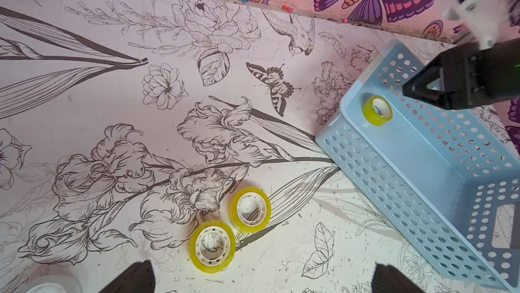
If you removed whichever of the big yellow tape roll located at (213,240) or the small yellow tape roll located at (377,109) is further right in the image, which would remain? the big yellow tape roll
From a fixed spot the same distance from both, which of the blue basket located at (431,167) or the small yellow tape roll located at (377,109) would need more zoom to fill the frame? the small yellow tape roll
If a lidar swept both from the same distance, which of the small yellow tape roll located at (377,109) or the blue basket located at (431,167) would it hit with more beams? the blue basket
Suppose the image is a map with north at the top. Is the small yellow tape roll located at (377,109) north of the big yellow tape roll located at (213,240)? yes
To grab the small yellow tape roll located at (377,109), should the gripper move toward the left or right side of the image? right
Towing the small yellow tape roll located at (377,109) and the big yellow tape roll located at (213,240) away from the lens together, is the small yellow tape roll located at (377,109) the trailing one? no
